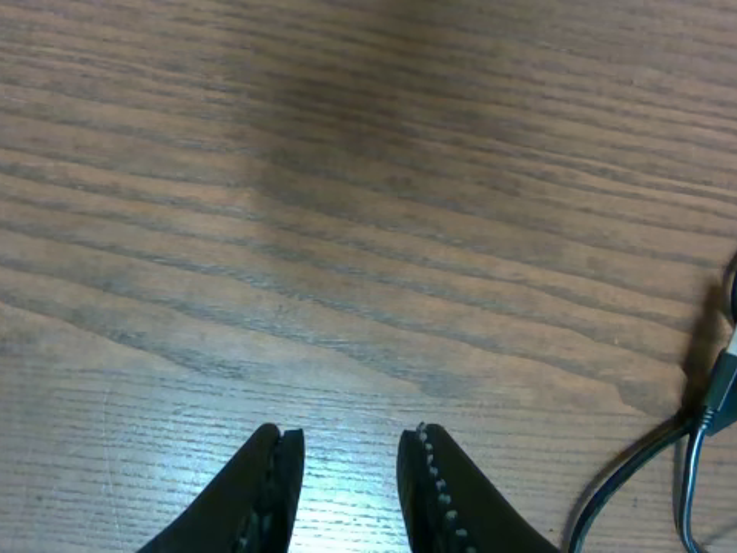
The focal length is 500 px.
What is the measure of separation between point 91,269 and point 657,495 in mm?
239

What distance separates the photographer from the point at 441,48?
0.183 meters

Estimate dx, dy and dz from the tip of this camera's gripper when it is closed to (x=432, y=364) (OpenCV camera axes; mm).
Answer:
(28, 0, 96)

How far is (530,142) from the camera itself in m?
0.189

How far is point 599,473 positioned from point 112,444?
0.190 m

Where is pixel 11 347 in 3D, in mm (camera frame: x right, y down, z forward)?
(-129, 26, 174)

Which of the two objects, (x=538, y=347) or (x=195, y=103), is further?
(x=538, y=347)

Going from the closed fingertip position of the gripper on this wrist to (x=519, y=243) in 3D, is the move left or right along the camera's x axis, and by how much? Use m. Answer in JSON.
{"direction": "right", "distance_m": 0.061}

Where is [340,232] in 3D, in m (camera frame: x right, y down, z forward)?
(-0.011, -0.016, 0.184)

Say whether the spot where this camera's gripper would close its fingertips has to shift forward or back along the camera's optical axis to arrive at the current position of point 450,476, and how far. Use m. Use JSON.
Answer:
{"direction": "back", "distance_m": 0.022}

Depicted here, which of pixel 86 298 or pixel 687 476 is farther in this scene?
pixel 687 476

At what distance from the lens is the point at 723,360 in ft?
0.656

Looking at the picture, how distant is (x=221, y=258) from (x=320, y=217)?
0.039 meters

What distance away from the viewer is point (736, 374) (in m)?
0.200

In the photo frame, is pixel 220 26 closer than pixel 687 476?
Yes

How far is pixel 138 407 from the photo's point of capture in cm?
18.1

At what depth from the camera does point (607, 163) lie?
0.633 ft

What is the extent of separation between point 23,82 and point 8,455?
13.4 centimetres

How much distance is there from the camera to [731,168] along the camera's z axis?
19.9cm

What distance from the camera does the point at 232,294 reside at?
0.595 feet

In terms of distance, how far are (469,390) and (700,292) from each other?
101 millimetres

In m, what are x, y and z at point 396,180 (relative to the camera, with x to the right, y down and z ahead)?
(0.010, -0.035, 0.185)

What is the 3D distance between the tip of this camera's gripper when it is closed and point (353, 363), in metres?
0.093

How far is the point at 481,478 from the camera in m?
0.074

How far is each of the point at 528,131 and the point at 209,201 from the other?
0.121 metres
